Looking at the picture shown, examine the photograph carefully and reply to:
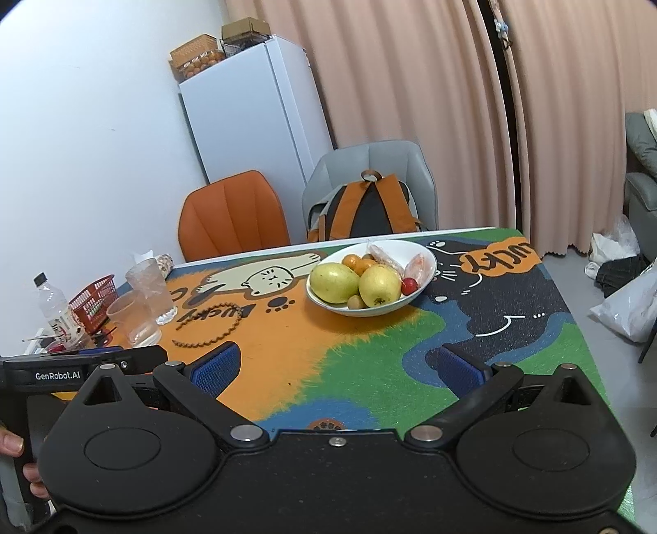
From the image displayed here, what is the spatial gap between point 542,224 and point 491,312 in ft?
5.10

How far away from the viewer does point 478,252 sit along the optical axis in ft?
1.70

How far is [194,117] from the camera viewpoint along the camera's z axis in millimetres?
1205

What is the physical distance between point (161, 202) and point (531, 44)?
1.97 m

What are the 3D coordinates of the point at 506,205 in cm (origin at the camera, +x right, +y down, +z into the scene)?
(96.5, -37.0, 152.6)

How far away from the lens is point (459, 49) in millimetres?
1194

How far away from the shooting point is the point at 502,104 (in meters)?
1.23

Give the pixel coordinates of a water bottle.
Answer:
[51,308]

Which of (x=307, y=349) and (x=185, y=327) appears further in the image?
(x=185, y=327)

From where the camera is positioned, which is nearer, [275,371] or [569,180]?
[275,371]

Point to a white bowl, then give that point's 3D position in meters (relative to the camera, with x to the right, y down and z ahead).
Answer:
(423, 250), at (0.142, -0.033, 0.494)

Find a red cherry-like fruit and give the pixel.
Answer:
[409,286]

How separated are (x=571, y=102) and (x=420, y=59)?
884 millimetres

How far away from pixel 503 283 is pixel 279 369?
1.157ft

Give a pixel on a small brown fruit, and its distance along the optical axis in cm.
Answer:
(356, 303), 43.1 cm

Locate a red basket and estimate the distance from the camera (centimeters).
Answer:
[93,302], 61.8 centimeters

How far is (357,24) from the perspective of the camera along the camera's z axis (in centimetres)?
122.8

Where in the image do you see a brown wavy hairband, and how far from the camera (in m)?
[207, 326], 0.522 m

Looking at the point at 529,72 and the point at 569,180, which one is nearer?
the point at 529,72

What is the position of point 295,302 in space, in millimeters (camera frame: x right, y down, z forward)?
(-73, 56, 527)

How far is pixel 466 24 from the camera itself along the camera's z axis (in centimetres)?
106.5

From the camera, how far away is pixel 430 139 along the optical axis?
148.4 centimetres

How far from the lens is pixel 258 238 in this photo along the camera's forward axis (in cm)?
130.3
